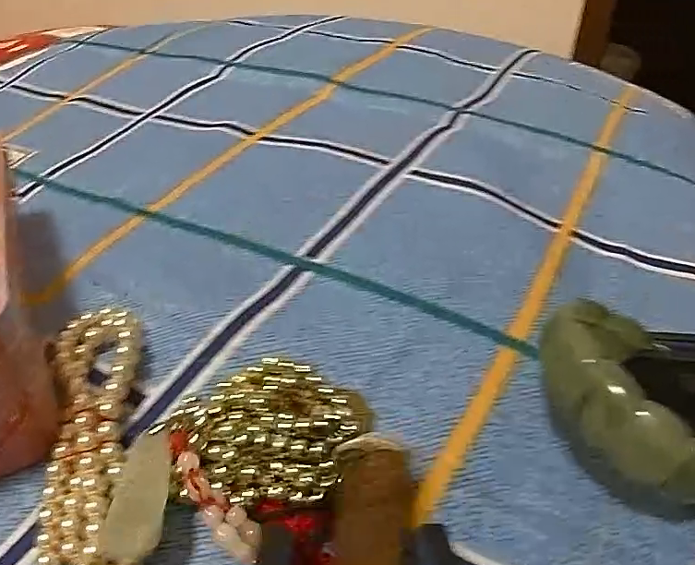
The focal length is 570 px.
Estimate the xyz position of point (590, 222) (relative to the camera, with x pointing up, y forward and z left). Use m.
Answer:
(0.030, 0.231, -0.104)

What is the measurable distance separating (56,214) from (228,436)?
16.0 centimetres

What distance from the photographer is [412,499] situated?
0.400 feet

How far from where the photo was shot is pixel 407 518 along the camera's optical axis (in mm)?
115

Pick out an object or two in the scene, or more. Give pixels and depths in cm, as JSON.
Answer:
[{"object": "pale green stone pendant", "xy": [137, 508], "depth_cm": 12.0}, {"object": "blue plaid bedspread", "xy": [391, 202], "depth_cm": 23.5}]

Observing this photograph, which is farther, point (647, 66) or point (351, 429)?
point (647, 66)

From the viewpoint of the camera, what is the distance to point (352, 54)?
365 millimetres

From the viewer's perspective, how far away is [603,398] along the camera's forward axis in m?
0.126

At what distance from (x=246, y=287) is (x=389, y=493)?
0.098m

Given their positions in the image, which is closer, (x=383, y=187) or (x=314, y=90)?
(x=383, y=187)

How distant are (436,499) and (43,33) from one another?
662 millimetres

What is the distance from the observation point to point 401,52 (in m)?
0.370

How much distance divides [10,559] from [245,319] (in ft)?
0.337

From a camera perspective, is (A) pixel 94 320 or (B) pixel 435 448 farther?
(A) pixel 94 320

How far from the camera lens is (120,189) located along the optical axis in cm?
24.7

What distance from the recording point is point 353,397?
0.159 m

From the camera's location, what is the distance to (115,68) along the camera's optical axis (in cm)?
36.4

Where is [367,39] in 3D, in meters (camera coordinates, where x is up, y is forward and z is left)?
(0.180, 0.390, -0.014)
